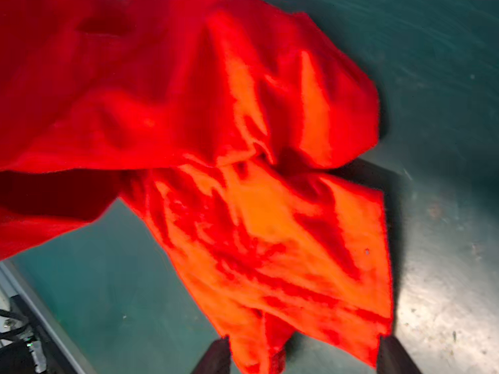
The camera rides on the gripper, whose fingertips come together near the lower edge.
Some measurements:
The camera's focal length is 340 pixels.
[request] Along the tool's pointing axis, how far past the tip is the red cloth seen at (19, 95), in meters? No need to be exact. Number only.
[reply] 0.05
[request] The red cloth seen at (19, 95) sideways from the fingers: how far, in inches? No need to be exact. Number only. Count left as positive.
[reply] 4
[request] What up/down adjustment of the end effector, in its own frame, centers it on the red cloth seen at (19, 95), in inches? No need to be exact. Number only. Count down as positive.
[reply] -2
